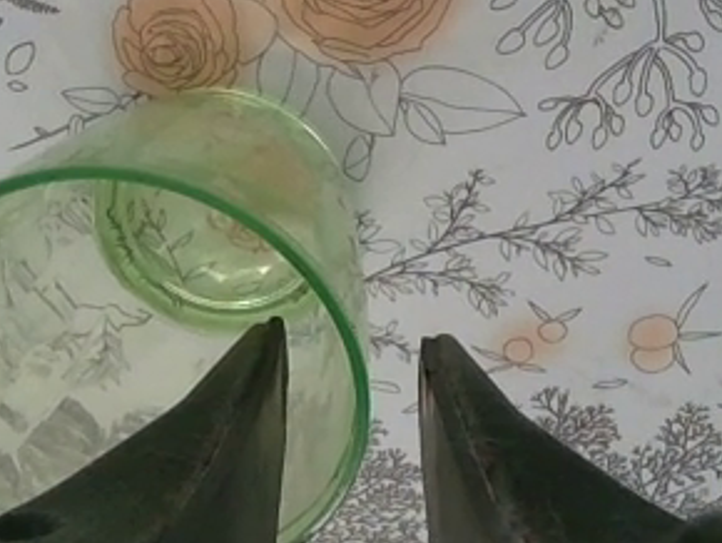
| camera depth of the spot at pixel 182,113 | 19.7 cm |
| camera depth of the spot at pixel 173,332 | 23.1 cm |
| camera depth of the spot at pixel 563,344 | 22.5 cm |
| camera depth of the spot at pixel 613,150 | 20.4 cm |
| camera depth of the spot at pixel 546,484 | 8.8 cm |
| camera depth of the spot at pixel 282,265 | 22.1 cm |
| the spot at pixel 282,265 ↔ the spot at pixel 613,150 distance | 7.6 cm |
